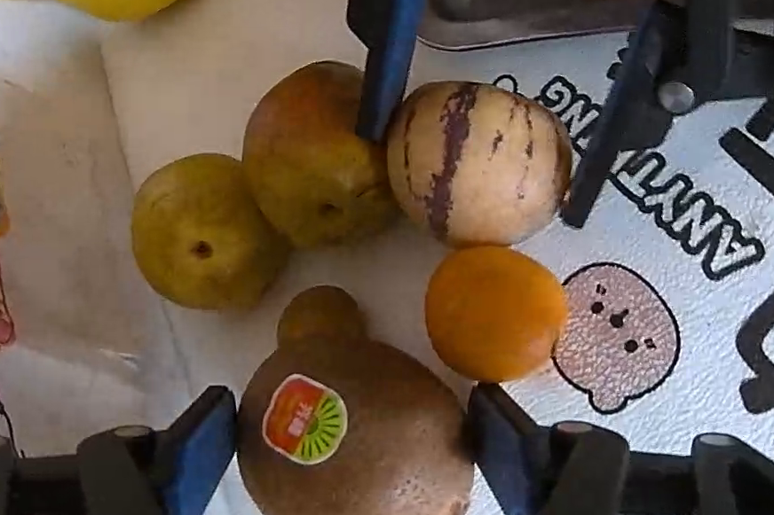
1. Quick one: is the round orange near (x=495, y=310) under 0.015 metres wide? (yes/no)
No
